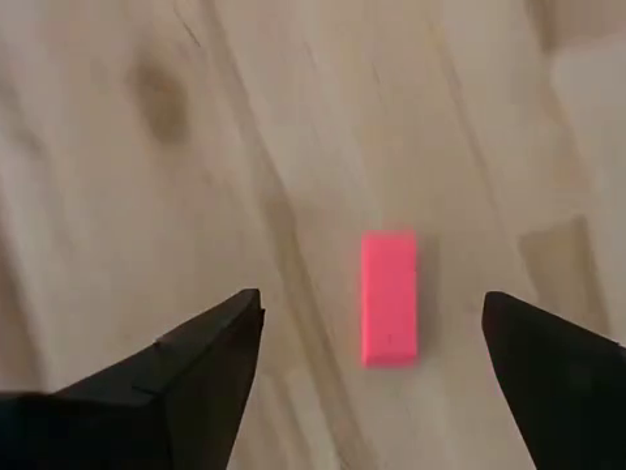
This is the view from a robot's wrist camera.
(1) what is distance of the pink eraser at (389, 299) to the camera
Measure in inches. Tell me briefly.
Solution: In camera coordinates, the pink eraser at (389, 299) has a depth of 6.3 in.
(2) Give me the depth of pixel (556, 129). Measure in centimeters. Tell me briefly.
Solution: In camera coordinates, pixel (556, 129) has a depth of 18.3 cm.
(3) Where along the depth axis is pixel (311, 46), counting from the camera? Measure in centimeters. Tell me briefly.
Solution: The depth of pixel (311, 46) is 18.1 cm.
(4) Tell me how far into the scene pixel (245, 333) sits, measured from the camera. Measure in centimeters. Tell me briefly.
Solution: The z-distance from the camera to pixel (245, 333) is 9.0 cm.
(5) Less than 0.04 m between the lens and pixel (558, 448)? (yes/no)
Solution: No.
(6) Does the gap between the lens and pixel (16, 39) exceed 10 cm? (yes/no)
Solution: Yes.
